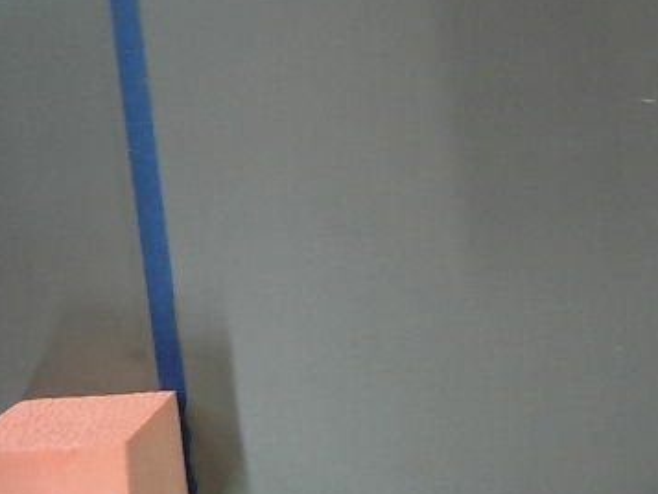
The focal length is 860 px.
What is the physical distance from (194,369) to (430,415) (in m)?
0.087

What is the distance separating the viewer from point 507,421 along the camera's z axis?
0.305 meters

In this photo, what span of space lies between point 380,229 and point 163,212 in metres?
0.077

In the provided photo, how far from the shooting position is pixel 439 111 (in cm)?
29.6

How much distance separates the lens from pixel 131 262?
30.7cm

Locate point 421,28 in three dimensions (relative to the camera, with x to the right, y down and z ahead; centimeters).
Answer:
(3.1, -7.4, 29.3)

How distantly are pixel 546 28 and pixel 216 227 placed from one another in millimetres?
131

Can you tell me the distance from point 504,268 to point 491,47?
2.97 inches

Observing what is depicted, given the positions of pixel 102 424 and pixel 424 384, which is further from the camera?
pixel 424 384

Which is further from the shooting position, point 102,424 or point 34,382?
point 34,382

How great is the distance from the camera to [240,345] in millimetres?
308

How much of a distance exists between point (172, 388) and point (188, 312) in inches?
1.15

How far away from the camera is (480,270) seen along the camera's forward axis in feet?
0.985

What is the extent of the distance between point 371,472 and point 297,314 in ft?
0.211

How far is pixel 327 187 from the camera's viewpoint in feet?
0.985

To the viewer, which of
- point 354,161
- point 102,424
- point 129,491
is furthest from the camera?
point 354,161

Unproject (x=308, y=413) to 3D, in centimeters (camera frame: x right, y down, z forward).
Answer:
(-0.7, 6.1, 30.9)

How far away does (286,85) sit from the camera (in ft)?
0.976

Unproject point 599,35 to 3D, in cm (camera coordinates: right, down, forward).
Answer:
(9.0, -7.0, 29.0)

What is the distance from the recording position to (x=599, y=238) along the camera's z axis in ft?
0.974

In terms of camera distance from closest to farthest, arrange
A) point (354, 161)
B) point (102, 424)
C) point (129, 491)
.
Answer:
1. point (129, 491)
2. point (102, 424)
3. point (354, 161)

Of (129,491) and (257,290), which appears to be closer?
(129,491)

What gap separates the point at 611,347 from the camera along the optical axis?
11.82 inches
